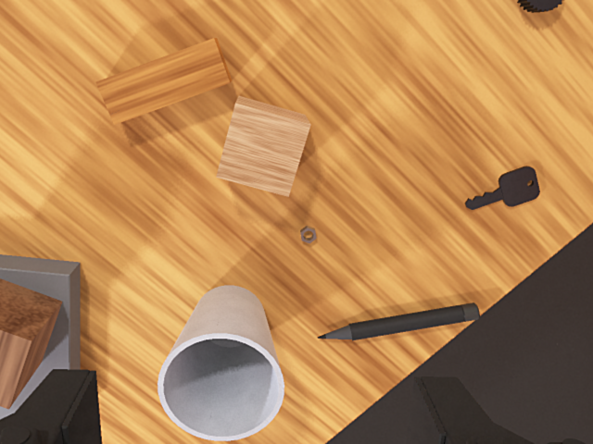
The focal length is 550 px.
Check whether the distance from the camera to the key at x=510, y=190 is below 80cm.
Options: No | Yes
Yes
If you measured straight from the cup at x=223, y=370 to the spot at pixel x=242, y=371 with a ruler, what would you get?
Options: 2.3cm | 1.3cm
1.3cm
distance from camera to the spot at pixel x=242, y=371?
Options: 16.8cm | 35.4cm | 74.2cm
35.4cm
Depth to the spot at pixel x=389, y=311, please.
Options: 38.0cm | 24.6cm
38.0cm
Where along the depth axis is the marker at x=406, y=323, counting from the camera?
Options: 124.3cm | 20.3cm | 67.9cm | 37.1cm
37.1cm
